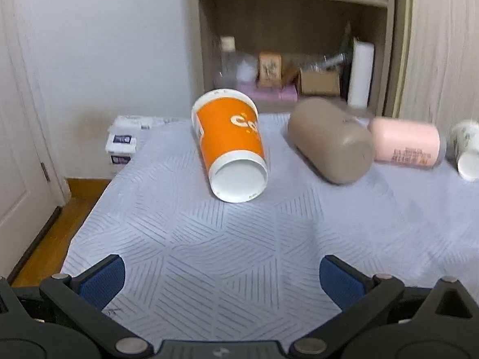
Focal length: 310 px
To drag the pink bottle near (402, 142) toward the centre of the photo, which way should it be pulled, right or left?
Left.
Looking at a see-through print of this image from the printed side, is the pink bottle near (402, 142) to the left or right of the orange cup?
Right.
